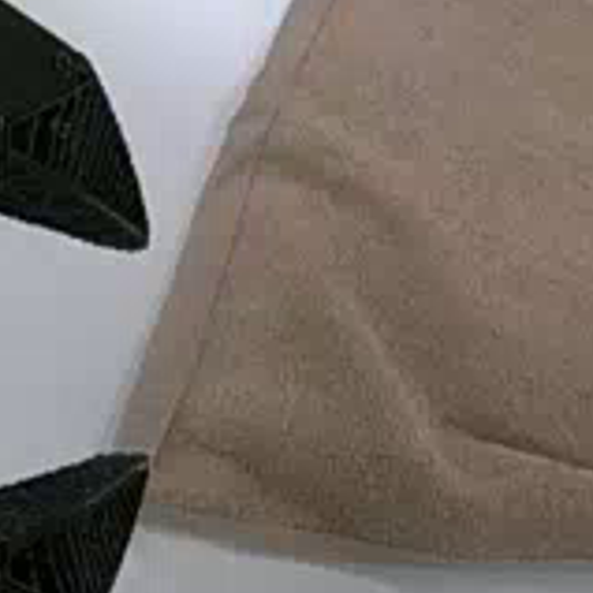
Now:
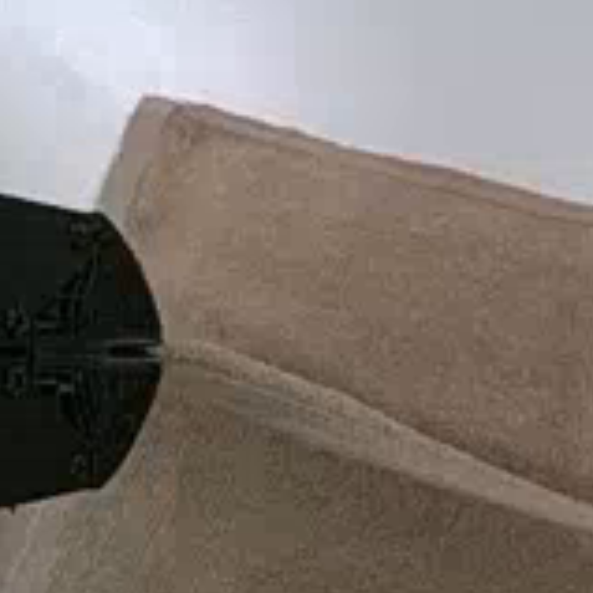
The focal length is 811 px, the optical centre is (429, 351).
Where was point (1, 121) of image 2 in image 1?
out of view
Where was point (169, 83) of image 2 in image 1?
out of view
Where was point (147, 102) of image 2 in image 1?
out of view
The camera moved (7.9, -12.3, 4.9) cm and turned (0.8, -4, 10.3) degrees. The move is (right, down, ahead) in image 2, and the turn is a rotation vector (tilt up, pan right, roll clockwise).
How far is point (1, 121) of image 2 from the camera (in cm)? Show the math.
Same point in image 1: out of view, so can't triangulate
Depth by eye ≈ 31.5 cm
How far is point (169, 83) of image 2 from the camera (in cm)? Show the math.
Same point in image 1: out of view, so can't triangulate
Depth by eye ≈ 33.4 cm
